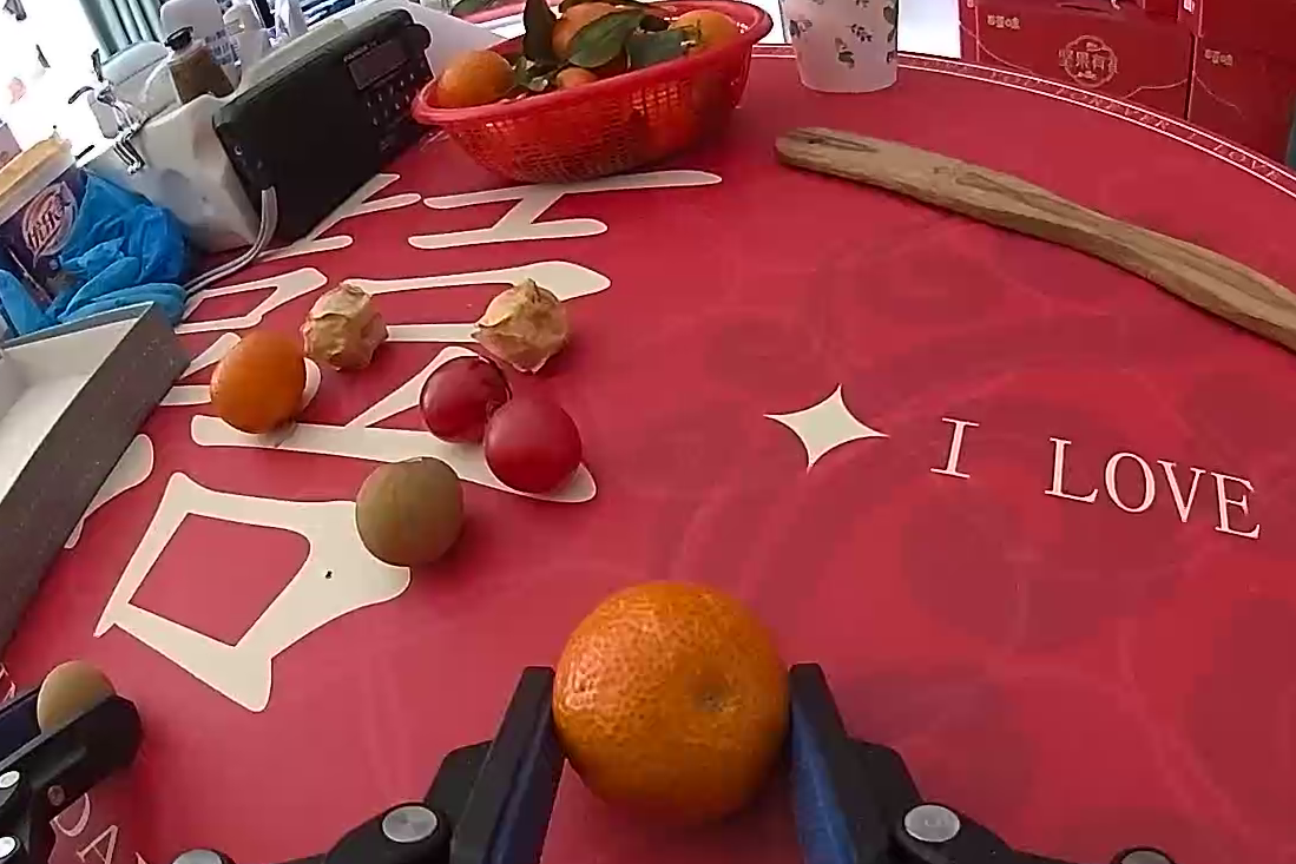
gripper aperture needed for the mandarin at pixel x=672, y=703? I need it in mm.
Roughly 36 millimeters.
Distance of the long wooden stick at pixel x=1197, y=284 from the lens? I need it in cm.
Roughly 17.2 centimeters from the viewpoint.
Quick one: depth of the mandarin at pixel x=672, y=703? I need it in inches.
I'd say 3.9 inches.
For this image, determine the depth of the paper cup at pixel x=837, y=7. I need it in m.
Close to 0.283 meters.
